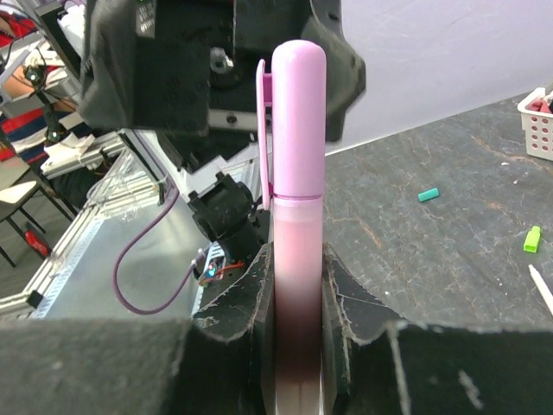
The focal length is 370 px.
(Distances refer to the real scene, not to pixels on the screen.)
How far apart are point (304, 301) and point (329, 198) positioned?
0.56 meters

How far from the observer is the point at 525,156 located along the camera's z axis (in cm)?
54.3

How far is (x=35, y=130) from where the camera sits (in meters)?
1.53

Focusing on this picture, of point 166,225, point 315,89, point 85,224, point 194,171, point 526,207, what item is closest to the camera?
point 315,89

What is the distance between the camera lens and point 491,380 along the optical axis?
30 mm

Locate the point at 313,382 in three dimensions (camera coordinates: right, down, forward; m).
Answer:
(0.011, 0.051, 0.108)

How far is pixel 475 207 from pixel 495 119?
230 mm

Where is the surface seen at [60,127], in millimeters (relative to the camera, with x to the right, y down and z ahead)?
(-765, -284, 1379)

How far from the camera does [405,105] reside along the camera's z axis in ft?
2.55

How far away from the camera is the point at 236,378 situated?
0.05 meters

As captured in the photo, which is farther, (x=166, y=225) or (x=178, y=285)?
(x=166, y=225)

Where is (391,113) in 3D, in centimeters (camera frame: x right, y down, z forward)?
(25.0, -20.2, 78.9)

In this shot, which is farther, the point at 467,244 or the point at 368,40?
the point at 368,40

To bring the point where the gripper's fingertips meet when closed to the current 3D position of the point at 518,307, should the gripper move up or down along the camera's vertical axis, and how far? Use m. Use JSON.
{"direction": "down", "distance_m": 0.091}

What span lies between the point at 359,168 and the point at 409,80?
22.3 centimetres

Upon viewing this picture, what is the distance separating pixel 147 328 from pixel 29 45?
2.806ft

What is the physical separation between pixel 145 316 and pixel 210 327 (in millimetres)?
593

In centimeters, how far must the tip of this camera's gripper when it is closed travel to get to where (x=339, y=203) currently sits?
50.0

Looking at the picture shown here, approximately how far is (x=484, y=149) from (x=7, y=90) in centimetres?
92.0

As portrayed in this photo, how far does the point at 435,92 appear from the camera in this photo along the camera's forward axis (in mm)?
753

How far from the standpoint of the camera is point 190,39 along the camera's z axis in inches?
7.97

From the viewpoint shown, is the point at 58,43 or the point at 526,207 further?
the point at 526,207

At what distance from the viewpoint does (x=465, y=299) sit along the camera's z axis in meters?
0.42

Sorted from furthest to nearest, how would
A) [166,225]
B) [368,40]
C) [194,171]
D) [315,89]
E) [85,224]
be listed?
[85,224] > [166,225] > [368,40] > [194,171] > [315,89]

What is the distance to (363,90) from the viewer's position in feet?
0.48

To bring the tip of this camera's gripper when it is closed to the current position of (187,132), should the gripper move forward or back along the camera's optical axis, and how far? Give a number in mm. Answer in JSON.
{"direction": "forward", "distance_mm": 51}

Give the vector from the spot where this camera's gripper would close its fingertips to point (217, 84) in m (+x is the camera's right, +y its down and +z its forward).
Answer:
(-0.043, -0.088, 0.068)
